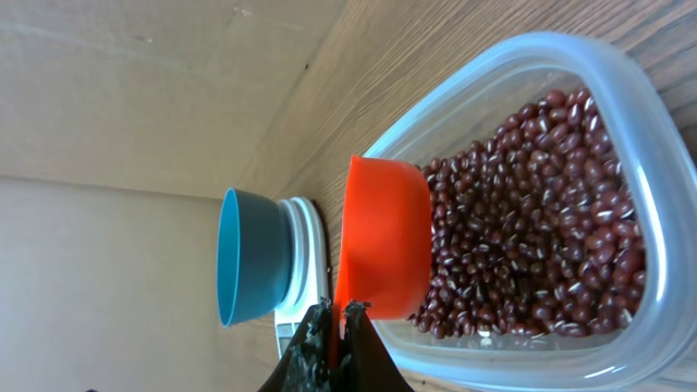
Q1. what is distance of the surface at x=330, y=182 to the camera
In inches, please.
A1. around 16.9 inches

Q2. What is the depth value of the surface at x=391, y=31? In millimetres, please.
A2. around 338 millimetres

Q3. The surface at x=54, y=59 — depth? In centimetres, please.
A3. around 50.7 centimetres

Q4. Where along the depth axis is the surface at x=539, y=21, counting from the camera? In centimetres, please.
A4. around 19.8 centimetres

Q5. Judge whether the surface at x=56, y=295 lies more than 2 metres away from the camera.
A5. no

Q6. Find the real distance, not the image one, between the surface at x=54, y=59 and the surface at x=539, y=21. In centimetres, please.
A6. around 62.1 centimetres

